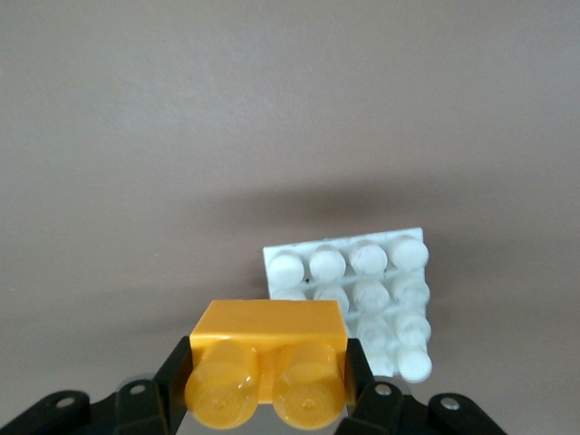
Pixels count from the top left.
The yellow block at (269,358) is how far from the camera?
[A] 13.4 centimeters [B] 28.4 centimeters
[A] 13.4 centimeters
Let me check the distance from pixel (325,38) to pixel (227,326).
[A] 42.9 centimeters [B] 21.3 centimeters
[B] 21.3 centimeters
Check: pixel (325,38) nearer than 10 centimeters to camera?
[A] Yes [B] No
[B] No
